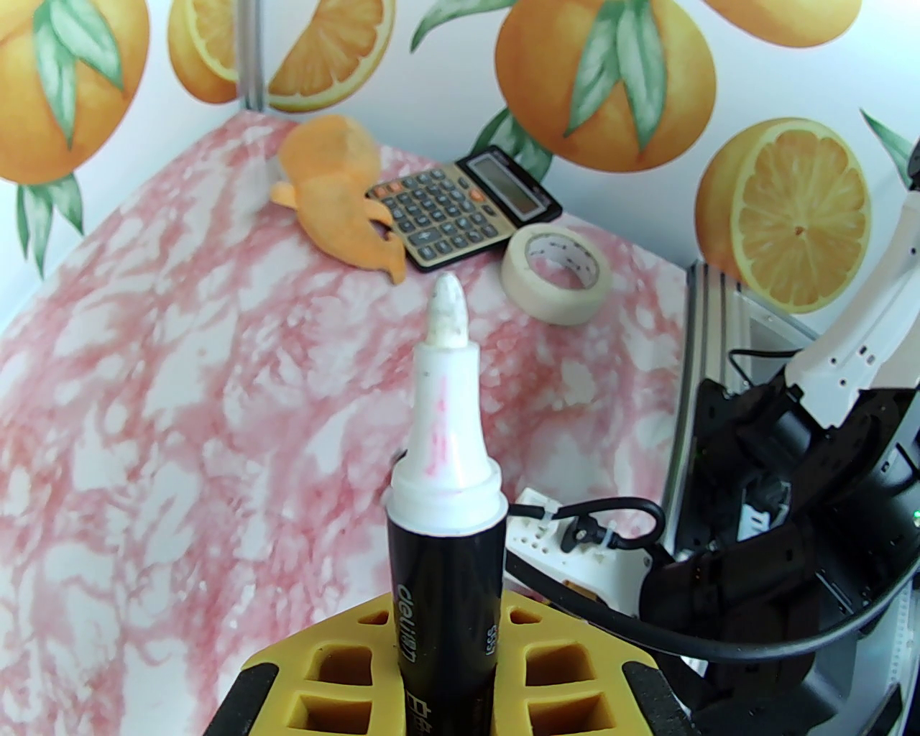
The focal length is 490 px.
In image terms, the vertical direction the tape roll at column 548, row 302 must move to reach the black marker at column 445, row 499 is down.
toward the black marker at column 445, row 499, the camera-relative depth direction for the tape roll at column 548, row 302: closer
